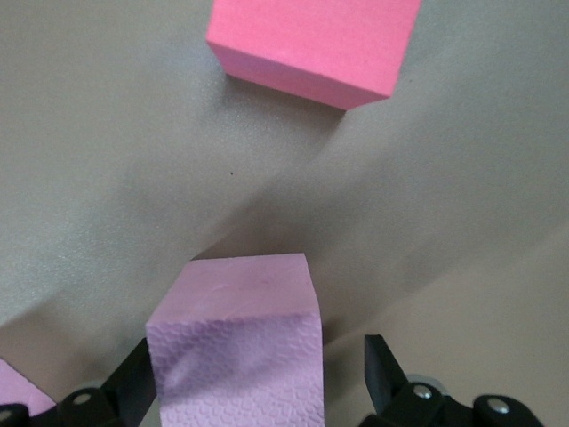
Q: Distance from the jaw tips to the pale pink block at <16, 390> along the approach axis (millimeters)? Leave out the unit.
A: 13
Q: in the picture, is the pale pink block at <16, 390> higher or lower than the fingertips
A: lower
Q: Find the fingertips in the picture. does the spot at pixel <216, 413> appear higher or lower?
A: lower
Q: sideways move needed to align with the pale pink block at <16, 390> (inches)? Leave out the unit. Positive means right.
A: -5
